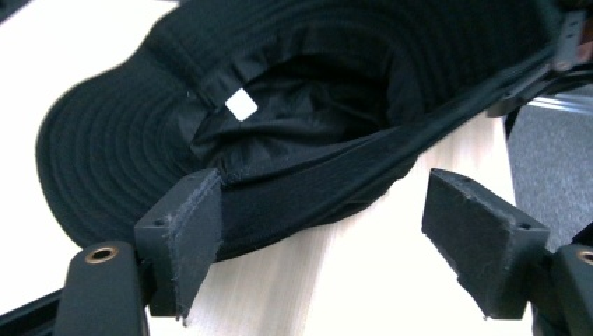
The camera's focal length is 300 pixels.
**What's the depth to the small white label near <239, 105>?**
Approximately 0.281 metres

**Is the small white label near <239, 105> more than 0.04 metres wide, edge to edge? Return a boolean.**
False

